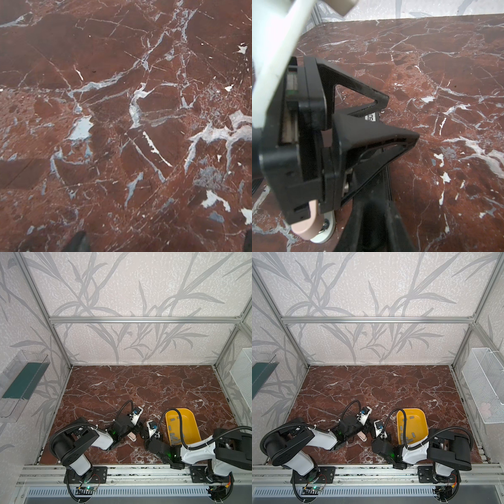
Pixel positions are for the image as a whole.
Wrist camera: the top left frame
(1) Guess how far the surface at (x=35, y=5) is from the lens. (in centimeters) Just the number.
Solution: 29.6
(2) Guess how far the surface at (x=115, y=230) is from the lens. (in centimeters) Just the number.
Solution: 16.3
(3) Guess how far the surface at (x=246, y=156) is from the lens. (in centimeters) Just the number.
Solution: 17.6
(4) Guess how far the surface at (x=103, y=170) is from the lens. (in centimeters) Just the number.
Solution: 18.3
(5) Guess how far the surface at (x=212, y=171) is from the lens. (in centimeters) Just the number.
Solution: 17.4
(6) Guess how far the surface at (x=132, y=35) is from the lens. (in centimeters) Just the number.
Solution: 25.6
